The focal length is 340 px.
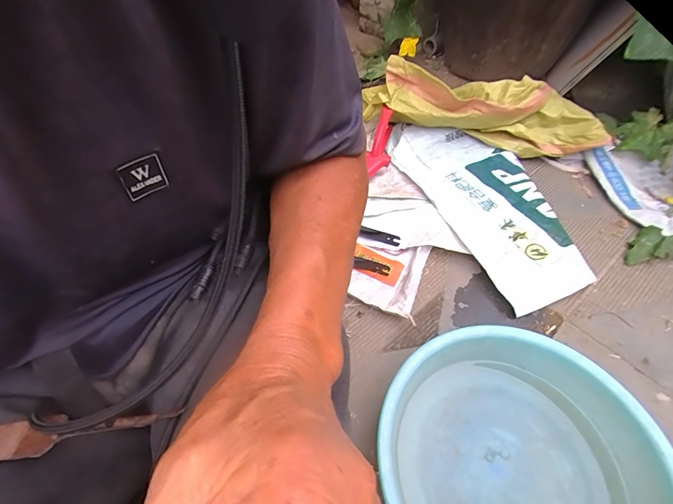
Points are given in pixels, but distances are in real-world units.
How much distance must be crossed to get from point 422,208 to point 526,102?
35.7cm

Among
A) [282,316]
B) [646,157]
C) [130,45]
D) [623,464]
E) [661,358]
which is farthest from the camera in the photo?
[646,157]

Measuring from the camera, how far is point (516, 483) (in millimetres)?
521

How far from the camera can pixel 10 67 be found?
0.12 metres

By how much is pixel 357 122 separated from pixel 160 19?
0.506ft

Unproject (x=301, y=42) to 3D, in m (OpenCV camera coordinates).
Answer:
(-0.019, -0.116, 0.190)

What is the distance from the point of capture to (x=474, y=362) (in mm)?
615

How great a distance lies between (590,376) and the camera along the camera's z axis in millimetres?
517

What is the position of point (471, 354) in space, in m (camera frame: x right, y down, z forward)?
(0.233, 0.177, 0.595)

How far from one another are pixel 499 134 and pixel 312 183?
2.880 ft

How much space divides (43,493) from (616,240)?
1004 mm

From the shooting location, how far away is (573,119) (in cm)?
84.4

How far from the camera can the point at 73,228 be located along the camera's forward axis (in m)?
0.18

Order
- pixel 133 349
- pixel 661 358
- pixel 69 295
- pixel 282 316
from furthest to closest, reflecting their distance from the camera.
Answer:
1. pixel 661 358
2. pixel 133 349
3. pixel 69 295
4. pixel 282 316

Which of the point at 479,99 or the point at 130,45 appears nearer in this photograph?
the point at 130,45

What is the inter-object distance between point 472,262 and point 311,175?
0.62 meters

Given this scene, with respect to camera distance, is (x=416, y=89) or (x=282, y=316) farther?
(x=416, y=89)

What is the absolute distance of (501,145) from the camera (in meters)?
0.99

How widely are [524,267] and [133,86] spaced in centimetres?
79.1

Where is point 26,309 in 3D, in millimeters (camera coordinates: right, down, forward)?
(-178, 33, 197)

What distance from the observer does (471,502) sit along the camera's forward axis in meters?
0.52

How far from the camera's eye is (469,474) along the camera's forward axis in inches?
21.17

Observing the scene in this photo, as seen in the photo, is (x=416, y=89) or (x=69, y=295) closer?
(x=69, y=295)
